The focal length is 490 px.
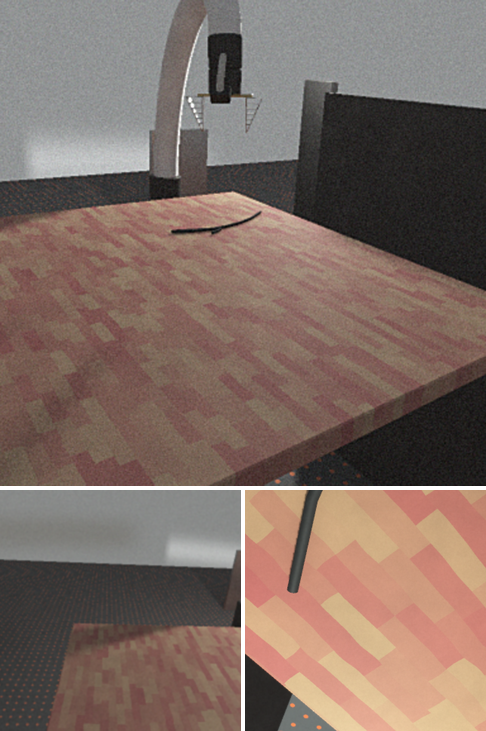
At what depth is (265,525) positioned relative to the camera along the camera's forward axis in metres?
0.287

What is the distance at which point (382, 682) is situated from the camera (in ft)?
1.104

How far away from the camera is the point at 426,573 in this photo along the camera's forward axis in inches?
11.39

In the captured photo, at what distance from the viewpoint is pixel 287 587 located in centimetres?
30.7

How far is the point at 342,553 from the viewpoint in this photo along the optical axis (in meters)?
0.290

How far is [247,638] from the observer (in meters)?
0.331

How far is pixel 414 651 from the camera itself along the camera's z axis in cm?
32.0

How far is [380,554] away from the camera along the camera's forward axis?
0.942 feet

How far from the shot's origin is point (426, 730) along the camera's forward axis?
35.4cm
